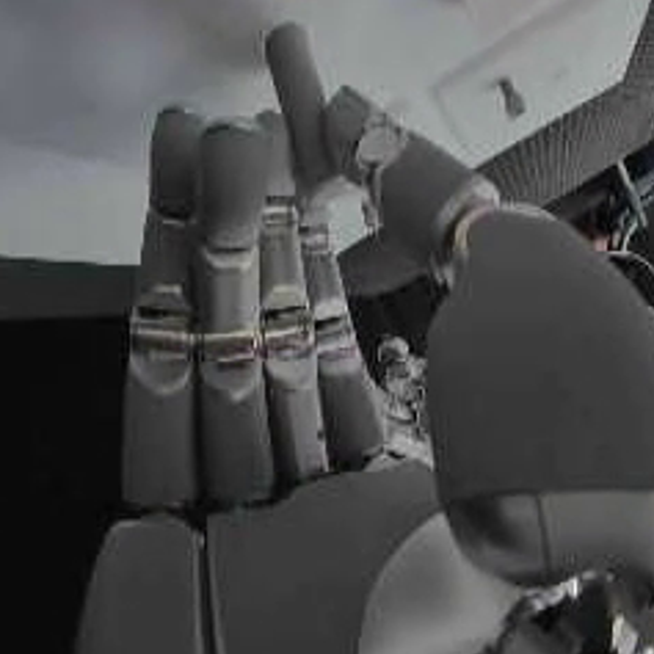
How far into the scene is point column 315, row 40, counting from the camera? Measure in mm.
129 millimetres
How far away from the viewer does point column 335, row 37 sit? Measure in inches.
5.2 inches
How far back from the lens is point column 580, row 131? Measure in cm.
33.2 centimetres
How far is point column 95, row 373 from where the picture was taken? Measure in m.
0.329 metres
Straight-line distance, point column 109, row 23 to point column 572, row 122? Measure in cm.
40.1 centimetres
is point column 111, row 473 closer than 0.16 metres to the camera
No
